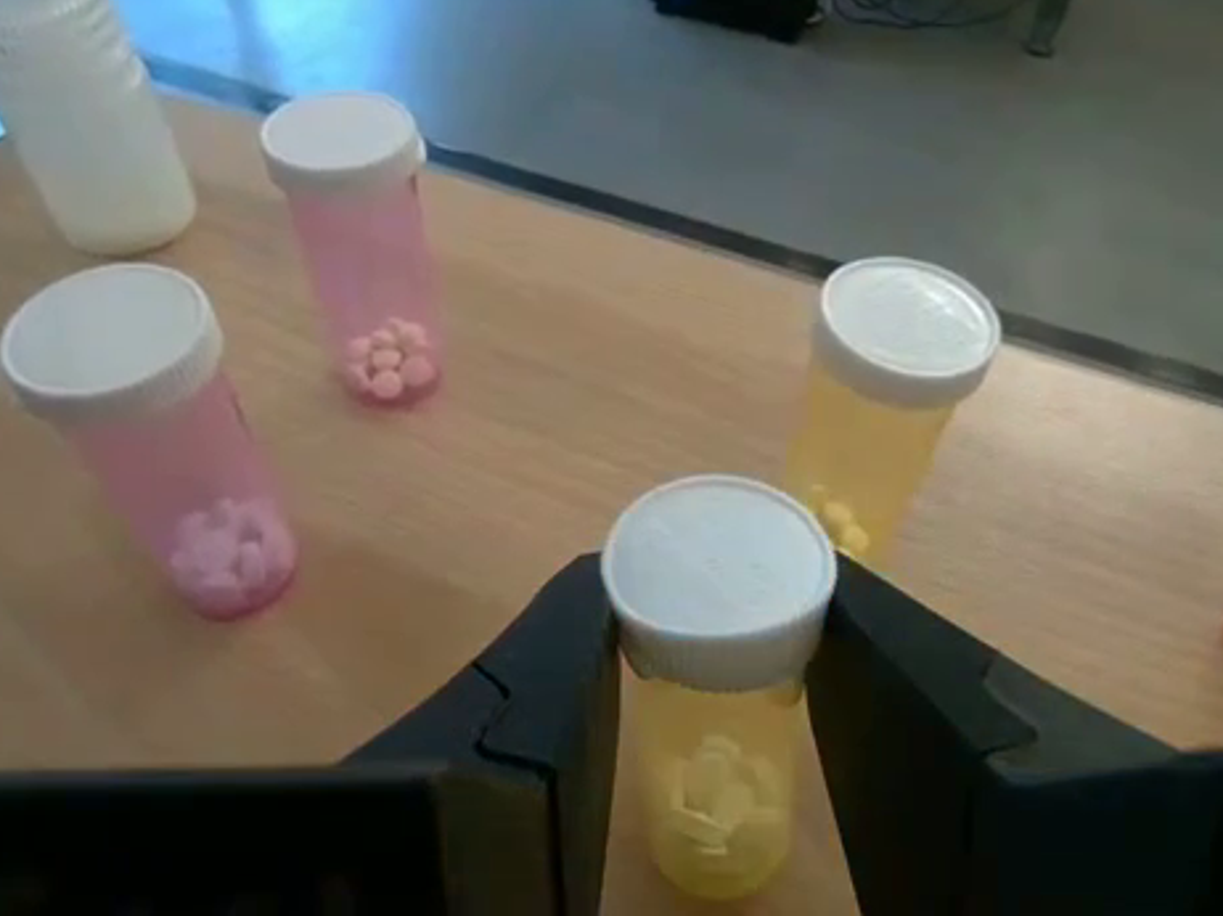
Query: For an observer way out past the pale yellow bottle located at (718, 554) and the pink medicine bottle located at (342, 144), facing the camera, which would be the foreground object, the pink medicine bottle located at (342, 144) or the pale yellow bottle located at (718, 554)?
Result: the pink medicine bottle
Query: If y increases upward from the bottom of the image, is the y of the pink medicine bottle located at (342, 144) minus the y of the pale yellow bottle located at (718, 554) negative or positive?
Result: positive
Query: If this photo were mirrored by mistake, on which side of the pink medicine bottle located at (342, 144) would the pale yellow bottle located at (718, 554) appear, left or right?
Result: left
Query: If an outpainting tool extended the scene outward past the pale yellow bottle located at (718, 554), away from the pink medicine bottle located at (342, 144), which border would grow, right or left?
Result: right
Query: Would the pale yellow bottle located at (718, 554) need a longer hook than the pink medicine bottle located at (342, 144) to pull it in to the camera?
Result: no
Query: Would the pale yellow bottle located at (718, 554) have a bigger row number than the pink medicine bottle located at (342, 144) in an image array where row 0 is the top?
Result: yes
